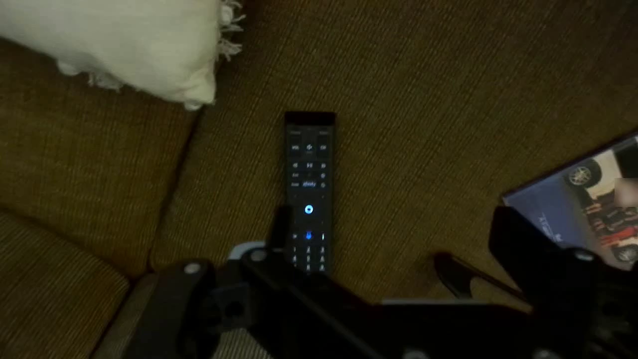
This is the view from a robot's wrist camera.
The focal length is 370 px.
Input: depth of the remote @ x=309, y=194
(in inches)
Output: 13.6 inches.
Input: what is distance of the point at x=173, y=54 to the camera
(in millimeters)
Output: 241 millimeters.
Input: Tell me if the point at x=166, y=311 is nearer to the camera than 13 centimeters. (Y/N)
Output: Y.
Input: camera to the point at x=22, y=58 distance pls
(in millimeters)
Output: 301 millimeters.
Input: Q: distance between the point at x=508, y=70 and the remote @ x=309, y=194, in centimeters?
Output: 20.6 centimeters.
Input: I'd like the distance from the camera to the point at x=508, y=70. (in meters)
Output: 0.318 meters.
